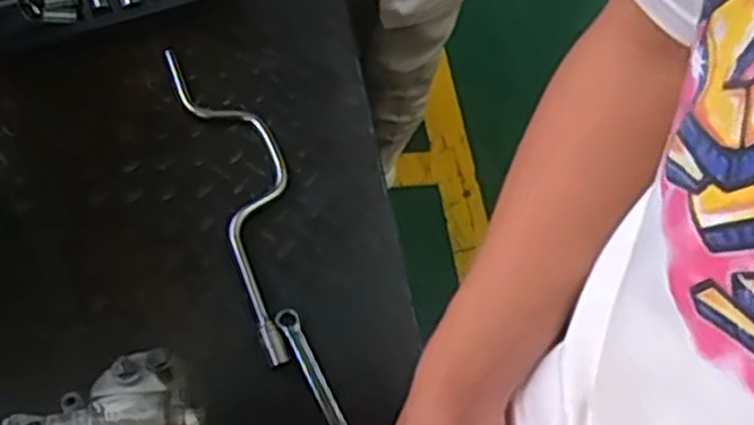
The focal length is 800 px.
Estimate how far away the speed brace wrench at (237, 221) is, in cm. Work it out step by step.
Edge pixels: (172, 52), (281, 367)
Physical size across the view ~ 35.4 cm
Size in the image = sqrt((281 - 172)**2 + (367 - 52)**2) = 333 px
Distance = focal length * physical size / size in the image = 800 * 35.4 / 333 = 85.0 cm
